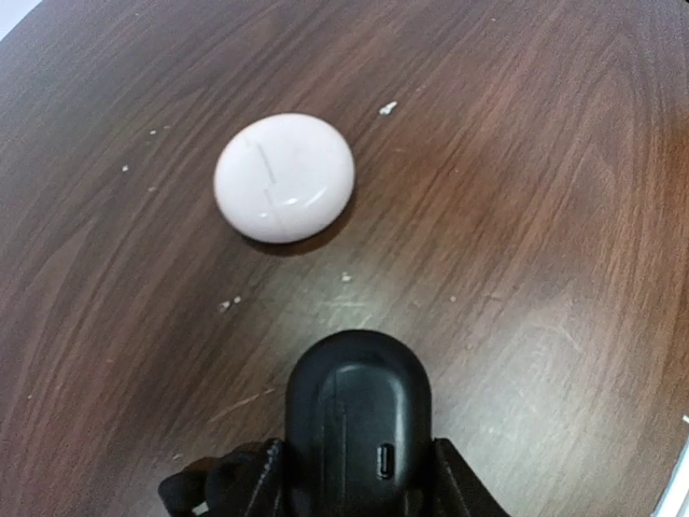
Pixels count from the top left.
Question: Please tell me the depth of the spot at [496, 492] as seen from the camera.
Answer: About 9.7 centimetres

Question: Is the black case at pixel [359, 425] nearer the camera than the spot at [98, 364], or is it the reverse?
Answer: The black case at pixel [359, 425]

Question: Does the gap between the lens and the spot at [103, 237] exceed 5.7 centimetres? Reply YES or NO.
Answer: YES

